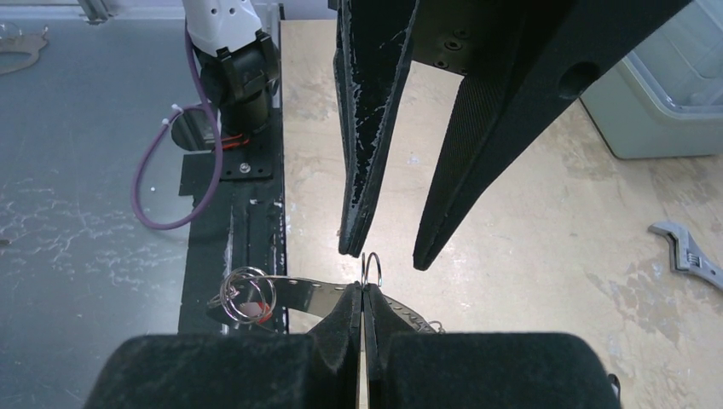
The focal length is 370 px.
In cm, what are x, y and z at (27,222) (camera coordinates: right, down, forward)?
(-40.0, 1.6, 43.0)

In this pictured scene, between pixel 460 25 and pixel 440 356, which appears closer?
pixel 440 356

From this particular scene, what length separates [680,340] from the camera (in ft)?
1.38

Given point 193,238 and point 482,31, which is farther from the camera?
point 193,238

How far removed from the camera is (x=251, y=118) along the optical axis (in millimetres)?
486

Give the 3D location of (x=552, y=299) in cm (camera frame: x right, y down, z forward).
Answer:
(21.7, 10.6, 43.5)

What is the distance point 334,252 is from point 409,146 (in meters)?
0.20

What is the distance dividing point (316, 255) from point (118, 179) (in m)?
0.28

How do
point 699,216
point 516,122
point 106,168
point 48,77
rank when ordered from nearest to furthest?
point 516,122 < point 106,168 < point 699,216 < point 48,77

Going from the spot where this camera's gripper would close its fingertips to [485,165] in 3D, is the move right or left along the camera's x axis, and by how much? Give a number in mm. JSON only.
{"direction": "right", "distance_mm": 35}

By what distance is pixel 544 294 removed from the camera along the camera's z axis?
0.44 m

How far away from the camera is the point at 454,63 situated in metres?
0.14

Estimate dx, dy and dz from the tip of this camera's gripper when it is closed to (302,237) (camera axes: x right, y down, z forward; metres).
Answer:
(-0.079, 0.008, 0.306)

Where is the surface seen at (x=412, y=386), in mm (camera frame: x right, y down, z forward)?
(4, 16, 32)

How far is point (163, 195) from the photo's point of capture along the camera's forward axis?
0.46 metres

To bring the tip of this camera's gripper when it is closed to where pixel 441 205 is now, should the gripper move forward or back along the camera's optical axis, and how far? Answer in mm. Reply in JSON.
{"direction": "back", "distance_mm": 30}

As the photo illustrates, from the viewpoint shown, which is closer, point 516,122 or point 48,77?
point 516,122

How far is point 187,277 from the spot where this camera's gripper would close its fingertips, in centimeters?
33.3

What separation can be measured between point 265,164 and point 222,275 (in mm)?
156

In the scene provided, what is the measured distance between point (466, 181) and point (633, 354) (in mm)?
438

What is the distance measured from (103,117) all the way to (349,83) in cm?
57.0

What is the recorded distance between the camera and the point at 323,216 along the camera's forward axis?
0.47 metres

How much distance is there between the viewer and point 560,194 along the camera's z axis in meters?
0.51

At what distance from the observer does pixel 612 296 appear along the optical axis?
0.44m

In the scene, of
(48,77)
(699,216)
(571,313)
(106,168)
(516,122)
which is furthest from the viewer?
(48,77)

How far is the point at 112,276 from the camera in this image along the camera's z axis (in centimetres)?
40.6

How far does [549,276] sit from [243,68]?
1.419 ft
